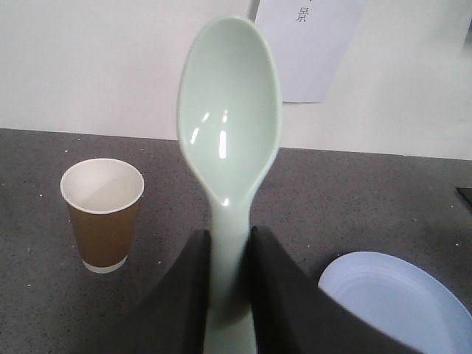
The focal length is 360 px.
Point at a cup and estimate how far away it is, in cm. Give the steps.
Position in the image: (102, 189)
Edges: (94, 159), (125, 260)
Apparent span = sqrt((125 - 94)**2 + (260 - 159)**2) = 106 px
Real span ~ 13.9 cm
Distance = focal length * real span / apparent span = 360 * 13.9 / 106 = 47.2 cm
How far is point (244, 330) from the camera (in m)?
0.117
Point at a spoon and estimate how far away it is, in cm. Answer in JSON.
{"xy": [230, 102], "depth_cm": 13.4}
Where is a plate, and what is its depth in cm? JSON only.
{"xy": [387, 291], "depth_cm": 52.1}
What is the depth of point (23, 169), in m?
0.583
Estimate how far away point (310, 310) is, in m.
0.073
